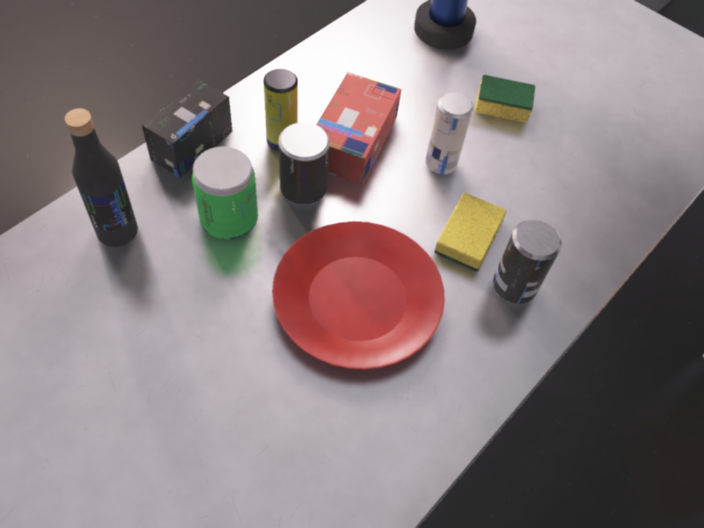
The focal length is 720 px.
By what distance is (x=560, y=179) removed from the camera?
117.4 centimetres

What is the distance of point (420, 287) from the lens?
1.027 m

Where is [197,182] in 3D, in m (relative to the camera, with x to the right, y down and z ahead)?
(-0.211, -0.111, 0.980)

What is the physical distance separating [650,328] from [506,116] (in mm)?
941

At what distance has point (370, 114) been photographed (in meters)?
1.138

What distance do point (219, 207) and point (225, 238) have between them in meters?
0.075

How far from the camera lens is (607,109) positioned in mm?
1272

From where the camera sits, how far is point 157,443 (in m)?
0.889

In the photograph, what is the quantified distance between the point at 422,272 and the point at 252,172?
28.0 cm

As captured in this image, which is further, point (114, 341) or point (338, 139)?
point (338, 139)

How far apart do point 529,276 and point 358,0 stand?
74.01 inches

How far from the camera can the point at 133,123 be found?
2.174 metres

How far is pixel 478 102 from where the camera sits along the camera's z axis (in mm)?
1225

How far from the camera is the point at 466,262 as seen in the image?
1.055 metres

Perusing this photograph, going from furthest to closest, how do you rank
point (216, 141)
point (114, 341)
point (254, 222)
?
point (216, 141)
point (254, 222)
point (114, 341)

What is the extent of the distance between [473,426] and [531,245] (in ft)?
0.811

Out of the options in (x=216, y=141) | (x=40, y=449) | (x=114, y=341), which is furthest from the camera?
(x=216, y=141)

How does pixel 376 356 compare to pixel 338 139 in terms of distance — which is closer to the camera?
pixel 376 356

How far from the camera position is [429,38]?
4.321 ft

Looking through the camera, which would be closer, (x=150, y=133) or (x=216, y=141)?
(x=150, y=133)

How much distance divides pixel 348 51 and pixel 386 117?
0.793ft

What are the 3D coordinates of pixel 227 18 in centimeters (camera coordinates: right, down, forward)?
(-42.8, -84.2, 246.9)

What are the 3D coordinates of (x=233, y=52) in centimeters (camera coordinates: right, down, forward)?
(-39.2, -70.1, 237.8)
